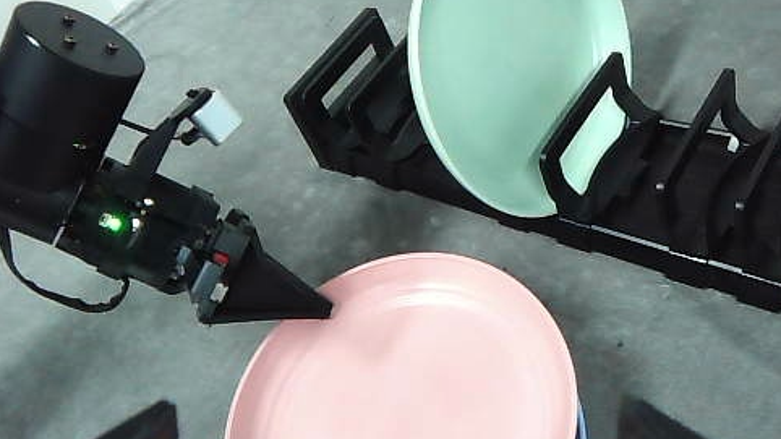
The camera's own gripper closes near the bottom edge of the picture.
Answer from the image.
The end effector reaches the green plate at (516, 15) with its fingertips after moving 78 millimetres right, 41 millimetres up and 395 millimetres forward.
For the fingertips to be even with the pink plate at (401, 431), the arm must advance 253 millimetres.
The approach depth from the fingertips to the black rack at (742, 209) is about 259 millimetres.
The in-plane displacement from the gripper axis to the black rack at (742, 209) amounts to 180 millimetres right and 48 millimetres down.
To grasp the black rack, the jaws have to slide right.
